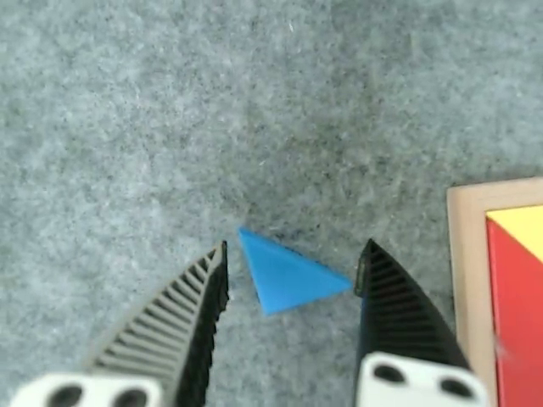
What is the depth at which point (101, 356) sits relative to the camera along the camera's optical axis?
0.079 meters

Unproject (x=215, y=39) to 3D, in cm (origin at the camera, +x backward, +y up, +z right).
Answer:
(-14.0, 5.8, -1.7)

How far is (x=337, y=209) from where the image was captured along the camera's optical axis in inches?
5.74

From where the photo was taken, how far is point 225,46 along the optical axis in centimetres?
14.0

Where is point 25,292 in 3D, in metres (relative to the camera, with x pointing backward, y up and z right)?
(-0.138, -0.033, -0.085)

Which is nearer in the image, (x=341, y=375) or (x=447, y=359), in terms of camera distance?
(x=447, y=359)

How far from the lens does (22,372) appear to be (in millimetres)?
140

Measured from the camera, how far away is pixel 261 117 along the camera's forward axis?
142 millimetres

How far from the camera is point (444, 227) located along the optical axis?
15.0 cm

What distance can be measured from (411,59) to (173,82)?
0.292 feet

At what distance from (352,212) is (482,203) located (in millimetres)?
47

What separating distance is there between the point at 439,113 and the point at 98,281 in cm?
14.1

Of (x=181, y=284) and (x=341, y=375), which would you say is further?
(x=341, y=375)

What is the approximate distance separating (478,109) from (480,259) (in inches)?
2.25

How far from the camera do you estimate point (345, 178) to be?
0.478ft

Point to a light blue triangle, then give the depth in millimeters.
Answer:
(283, 275), 137 millimeters

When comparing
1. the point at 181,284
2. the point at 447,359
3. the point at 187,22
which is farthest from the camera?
the point at 187,22

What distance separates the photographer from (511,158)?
0.151 meters
